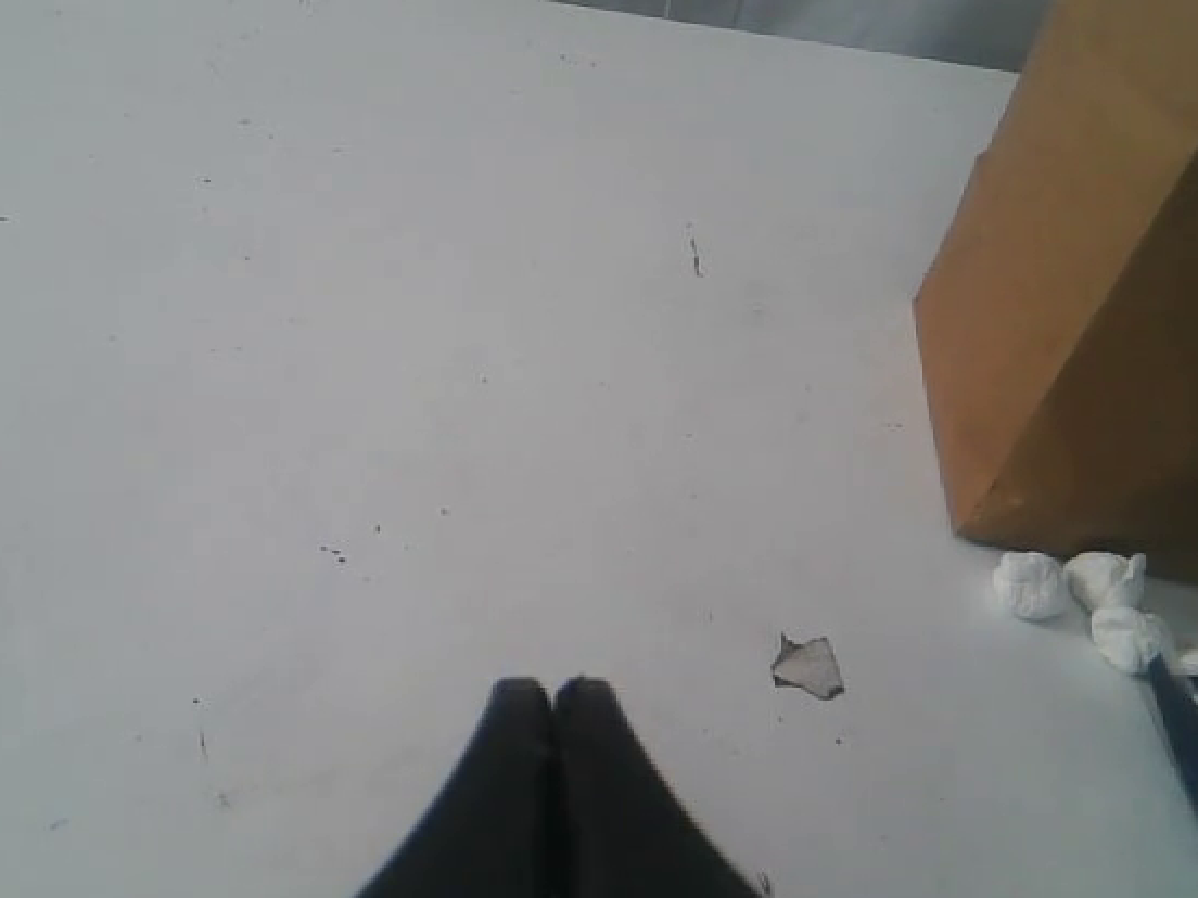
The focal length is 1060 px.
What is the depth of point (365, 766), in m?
0.268
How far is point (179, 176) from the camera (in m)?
0.452
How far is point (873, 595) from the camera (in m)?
0.334
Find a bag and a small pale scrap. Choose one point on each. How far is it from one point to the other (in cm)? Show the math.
Bag: at (1077, 291), depth ≈ 30.4 cm
Small pale scrap: at (808, 666), depth ≈ 31.0 cm
Difference across the image ≈ 13.0 cm
Depth difference = 31.0 − 30.4 = 0.6 cm
Total distance = √(difference across the image² + depth difference²) = √(13.0² + 0.6²) = 13.0 cm
